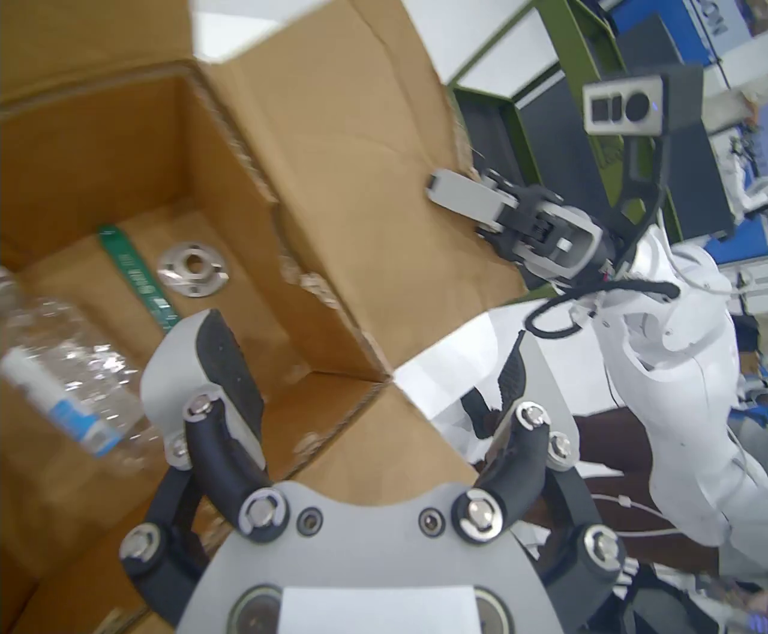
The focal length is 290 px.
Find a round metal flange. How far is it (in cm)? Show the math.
Location: (193, 269)
Endpoints: (176, 245), (209, 295)
Size in pixels = √((209 - 176)² + (295 - 245)²) = 60 px
True size ≈ 5.7 cm
Distance = focal length · true size / size in pixels = 290 · 5.7 / 60 = 27.6 cm
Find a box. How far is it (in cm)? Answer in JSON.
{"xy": [90, 150], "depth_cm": 17.2}
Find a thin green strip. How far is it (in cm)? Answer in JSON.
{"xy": [141, 273], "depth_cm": 25.7}
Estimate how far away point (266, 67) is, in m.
0.172
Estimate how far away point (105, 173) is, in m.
0.196
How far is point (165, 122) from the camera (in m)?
0.190
